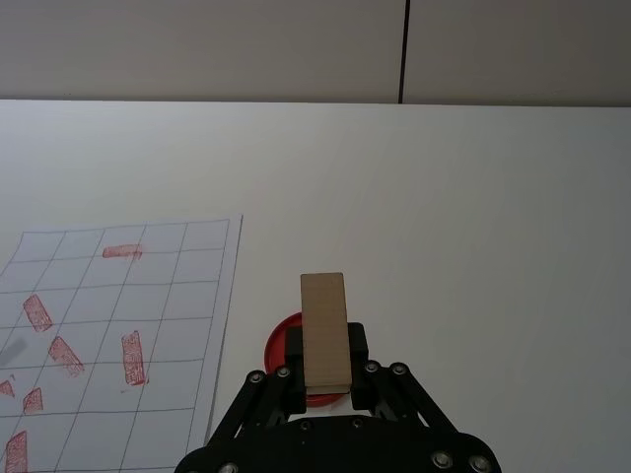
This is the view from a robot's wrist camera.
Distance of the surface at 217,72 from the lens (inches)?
Roughly 18.5 in

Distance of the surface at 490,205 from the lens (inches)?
Roughly 13.5 in

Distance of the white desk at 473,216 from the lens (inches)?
Roughly 13.2 in

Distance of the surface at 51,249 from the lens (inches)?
Roughly 13.6 in

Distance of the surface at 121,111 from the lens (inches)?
Roughly 19.1 in

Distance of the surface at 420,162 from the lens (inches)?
Roughly 15.1 in

